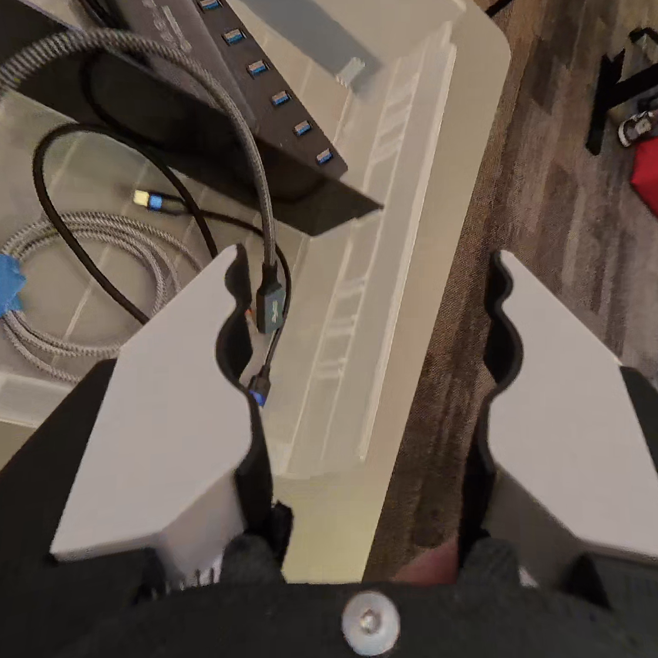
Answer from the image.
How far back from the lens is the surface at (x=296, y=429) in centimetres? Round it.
25
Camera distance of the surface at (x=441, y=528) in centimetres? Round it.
133
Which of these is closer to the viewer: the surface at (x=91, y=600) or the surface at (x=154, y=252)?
surface at (x=91, y=600)
